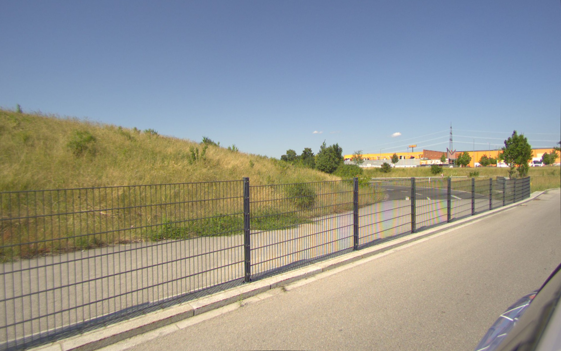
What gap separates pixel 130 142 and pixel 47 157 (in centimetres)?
685

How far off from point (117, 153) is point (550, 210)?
20701mm

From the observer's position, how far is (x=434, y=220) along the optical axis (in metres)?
9.39

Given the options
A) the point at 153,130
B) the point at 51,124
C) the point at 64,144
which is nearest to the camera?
the point at 64,144

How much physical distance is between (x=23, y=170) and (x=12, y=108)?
441 inches

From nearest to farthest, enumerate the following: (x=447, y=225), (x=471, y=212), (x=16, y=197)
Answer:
1. (x=447, y=225)
2. (x=16, y=197)
3. (x=471, y=212)

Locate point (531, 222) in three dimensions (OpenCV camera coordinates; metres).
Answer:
(7.88, 1.51, 8.98)

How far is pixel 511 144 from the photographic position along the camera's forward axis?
1229 inches

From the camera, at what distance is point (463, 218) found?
9.64 m

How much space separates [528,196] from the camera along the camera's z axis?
17562 mm

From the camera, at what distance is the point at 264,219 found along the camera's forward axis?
1054 cm

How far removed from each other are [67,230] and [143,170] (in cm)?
637

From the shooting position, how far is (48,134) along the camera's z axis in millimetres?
15453

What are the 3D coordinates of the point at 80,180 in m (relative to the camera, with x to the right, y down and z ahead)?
(-7.40, 0.32, 10.95)

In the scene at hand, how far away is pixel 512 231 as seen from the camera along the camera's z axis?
7.71 m

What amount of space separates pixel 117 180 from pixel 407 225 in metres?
10.8

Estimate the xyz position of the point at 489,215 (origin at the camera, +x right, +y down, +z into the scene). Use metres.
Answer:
(7.88, 1.55, 10.74)

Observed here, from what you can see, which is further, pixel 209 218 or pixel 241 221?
pixel 241 221

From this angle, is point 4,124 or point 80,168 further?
point 4,124

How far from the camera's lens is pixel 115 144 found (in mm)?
17120

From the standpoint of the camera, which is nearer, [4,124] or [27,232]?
[27,232]

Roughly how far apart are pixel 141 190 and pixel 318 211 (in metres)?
7.67

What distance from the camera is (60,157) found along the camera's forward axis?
12359mm
